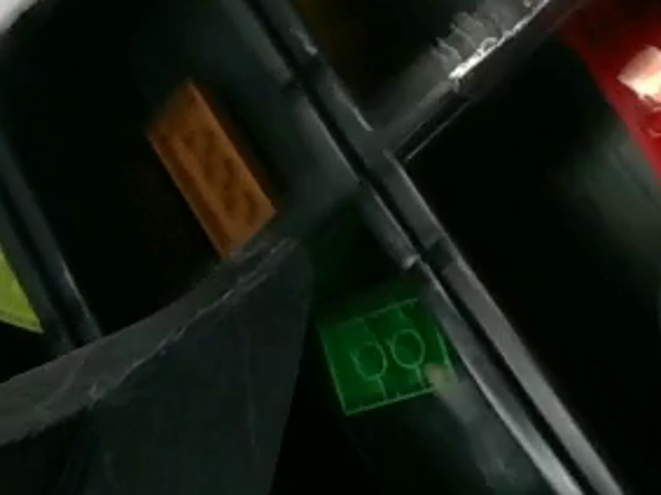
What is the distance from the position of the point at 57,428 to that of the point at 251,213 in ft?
0.926

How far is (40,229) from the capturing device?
337 mm

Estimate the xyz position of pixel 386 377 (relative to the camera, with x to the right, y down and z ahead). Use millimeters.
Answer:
(21, 46, 335)

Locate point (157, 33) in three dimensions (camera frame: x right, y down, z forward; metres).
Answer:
(-0.071, -0.090, 0.397)

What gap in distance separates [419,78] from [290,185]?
119mm

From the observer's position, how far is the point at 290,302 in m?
0.149

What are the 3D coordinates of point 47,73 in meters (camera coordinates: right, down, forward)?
(-0.112, -0.071, 0.393)

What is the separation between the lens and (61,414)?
8.7 cm

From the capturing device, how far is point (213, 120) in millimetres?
370

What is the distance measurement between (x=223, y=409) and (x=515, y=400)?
0.140 m

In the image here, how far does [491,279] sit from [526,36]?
68 millimetres

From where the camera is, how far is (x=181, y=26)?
1.277 ft

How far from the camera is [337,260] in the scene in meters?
0.322

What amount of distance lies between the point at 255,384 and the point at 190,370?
2.5 centimetres

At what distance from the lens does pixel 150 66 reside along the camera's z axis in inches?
15.79

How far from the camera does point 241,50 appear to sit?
0.372m

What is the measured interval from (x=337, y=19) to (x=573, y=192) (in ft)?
0.315

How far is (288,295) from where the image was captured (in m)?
0.147
